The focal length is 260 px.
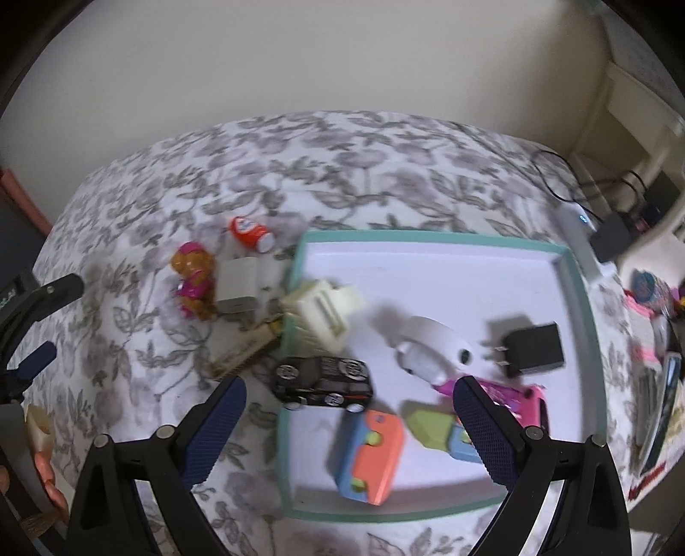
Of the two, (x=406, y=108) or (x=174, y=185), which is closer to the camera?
(x=174, y=185)

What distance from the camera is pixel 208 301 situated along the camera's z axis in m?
0.229

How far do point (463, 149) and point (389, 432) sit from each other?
38.9cm

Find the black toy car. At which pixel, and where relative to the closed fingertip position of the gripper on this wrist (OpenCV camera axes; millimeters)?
(323, 381), offset (-16, 13, 30)

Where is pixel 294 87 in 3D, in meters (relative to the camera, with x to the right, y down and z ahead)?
(-0.095, -0.388, 0.353)

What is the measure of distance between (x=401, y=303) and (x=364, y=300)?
33 millimetres

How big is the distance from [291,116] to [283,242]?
0.301 meters

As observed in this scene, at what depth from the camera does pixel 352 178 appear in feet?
0.973

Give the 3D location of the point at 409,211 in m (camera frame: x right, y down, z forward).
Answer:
(0.068, -0.100, 0.272)

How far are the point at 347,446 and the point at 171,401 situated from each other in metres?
0.171

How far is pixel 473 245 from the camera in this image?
23.2 cm

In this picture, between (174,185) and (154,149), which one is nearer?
(174,185)

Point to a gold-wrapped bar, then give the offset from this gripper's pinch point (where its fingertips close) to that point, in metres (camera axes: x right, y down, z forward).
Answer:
(244, 357), offset (-0.083, 0.008, 0.067)

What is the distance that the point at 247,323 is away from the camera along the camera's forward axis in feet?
0.751

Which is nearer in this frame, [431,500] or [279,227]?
[431,500]

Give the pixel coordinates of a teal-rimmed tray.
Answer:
(579, 308)

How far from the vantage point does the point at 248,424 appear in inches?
7.56

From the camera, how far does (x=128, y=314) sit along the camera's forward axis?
237 millimetres

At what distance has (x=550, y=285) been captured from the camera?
22.8 centimetres

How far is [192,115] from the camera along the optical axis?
383mm
